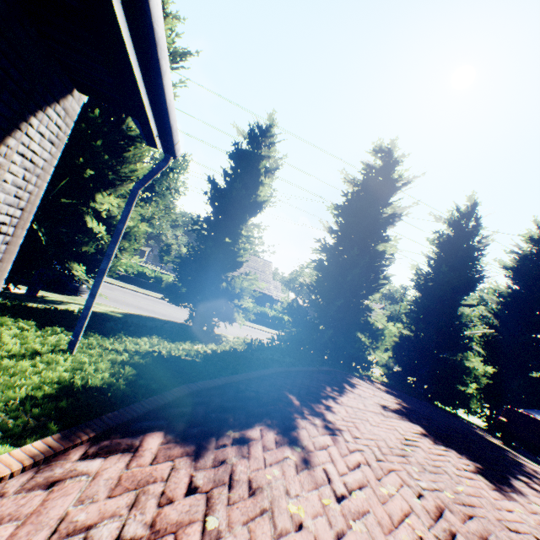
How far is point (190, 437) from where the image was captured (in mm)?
2730

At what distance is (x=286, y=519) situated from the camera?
2.12 m

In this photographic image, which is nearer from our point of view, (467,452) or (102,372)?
(102,372)

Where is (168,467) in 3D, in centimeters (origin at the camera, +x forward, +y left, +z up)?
(225, 85, -165)

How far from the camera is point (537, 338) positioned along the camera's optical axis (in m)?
13.5

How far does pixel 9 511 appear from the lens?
61.6 inches

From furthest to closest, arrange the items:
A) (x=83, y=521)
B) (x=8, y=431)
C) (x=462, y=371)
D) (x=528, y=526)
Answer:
(x=462, y=371), (x=528, y=526), (x=8, y=431), (x=83, y=521)

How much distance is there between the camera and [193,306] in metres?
10.8

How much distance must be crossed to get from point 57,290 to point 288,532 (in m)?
15.2

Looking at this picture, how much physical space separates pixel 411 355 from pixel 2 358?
15366mm

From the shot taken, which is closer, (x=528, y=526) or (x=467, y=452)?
(x=528, y=526)

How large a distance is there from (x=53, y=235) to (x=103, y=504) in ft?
28.4

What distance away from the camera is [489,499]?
3445 mm

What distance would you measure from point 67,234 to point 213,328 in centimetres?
523

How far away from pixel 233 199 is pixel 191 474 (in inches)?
358

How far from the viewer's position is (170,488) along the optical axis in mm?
2066

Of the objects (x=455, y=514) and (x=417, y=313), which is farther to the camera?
(x=417, y=313)

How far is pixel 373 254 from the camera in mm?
11234

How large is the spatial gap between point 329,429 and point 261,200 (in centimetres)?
842

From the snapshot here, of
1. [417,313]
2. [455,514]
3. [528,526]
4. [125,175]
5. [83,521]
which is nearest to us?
[83,521]

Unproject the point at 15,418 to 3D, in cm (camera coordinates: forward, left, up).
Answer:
(234, 221, -129)

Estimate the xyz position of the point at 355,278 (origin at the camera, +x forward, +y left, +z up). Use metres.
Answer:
(11.09, -3.52, -0.36)

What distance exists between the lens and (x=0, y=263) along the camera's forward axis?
3402 millimetres
